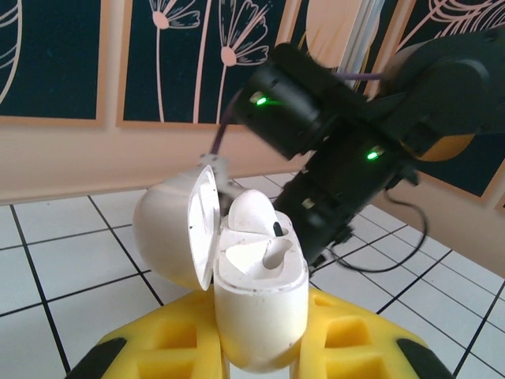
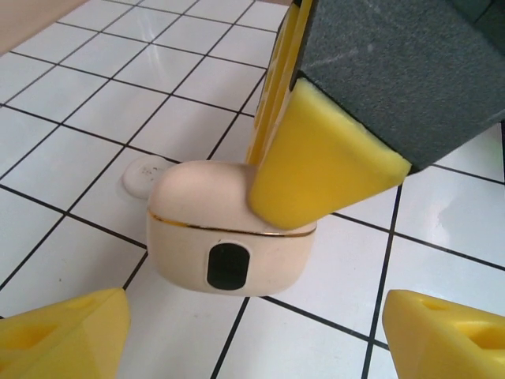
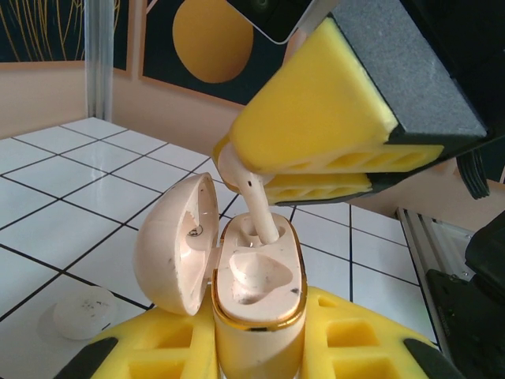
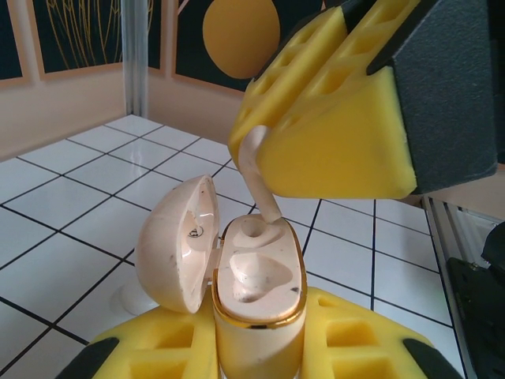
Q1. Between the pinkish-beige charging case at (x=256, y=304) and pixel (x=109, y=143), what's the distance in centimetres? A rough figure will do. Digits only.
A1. 63

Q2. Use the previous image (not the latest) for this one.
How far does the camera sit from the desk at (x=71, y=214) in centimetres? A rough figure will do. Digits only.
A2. 40

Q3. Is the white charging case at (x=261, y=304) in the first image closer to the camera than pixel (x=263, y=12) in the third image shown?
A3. Yes

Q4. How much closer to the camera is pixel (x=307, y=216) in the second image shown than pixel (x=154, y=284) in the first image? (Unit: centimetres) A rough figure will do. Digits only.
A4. 28

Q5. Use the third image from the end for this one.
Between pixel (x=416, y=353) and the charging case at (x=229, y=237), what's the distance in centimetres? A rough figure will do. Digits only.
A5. 5

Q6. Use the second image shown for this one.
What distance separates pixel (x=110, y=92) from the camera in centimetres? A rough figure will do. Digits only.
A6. 42

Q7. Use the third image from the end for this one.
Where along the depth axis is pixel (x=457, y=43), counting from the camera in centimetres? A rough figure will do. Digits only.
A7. 6

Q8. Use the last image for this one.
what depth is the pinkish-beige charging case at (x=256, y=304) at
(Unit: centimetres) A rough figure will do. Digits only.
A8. 7

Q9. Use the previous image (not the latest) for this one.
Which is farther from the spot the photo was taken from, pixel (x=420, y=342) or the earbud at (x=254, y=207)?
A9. earbud at (x=254, y=207)

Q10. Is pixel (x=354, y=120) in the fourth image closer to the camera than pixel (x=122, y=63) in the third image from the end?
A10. Yes

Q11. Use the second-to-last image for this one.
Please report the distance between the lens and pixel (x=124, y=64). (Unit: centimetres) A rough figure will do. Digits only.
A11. 71

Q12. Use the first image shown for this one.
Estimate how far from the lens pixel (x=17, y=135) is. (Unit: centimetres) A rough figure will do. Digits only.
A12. 44

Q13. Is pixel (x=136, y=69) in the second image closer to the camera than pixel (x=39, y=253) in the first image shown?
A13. No

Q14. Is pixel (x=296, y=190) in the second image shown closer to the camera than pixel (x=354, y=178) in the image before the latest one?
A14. Yes

